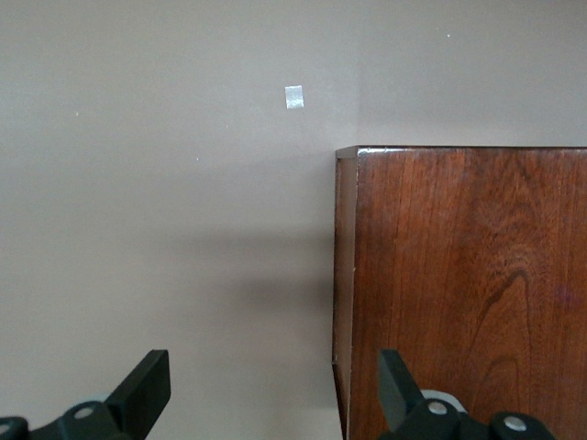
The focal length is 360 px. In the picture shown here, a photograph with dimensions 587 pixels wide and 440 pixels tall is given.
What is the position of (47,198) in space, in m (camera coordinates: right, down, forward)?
(-0.372, -0.038, 0.526)

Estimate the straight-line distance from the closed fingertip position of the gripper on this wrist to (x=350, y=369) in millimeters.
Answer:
210

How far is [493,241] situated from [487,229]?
0.043 ft

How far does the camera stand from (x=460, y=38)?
1.591ft

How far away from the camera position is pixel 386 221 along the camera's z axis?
0.321 metres

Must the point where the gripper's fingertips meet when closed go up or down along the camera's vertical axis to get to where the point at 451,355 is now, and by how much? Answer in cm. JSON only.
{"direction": "down", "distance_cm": 6.6}

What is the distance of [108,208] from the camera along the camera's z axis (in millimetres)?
529

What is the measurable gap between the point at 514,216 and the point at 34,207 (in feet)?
2.058

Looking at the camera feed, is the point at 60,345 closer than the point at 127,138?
No

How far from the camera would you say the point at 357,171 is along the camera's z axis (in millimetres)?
314

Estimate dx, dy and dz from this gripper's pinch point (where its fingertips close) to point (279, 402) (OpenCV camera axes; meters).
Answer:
(-0.018, 0.235, 0.422)

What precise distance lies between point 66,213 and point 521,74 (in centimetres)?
69.0

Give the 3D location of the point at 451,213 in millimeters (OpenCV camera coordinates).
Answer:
(140, -10, 320)

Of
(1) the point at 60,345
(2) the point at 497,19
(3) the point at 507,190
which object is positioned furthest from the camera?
(1) the point at 60,345

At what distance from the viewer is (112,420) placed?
10.2 cm

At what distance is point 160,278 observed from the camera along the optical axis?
0.548 m

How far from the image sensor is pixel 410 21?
481 millimetres

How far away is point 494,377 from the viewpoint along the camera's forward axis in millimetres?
349

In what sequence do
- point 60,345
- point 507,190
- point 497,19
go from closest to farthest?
point 507,190
point 497,19
point 60,345

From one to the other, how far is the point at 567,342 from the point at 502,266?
0.346 ft

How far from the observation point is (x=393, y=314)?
33.6cm

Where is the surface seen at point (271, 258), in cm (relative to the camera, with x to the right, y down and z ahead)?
(-3.8, 5.2, 54.1)

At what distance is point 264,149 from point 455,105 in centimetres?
27.9

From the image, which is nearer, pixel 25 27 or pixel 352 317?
pixel 352 317

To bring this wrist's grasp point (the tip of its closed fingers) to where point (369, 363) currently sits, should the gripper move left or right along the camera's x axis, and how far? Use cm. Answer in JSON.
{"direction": "right", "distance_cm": 8.1}

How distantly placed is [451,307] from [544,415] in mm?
157

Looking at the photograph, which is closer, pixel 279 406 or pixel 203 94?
pixel 203 94
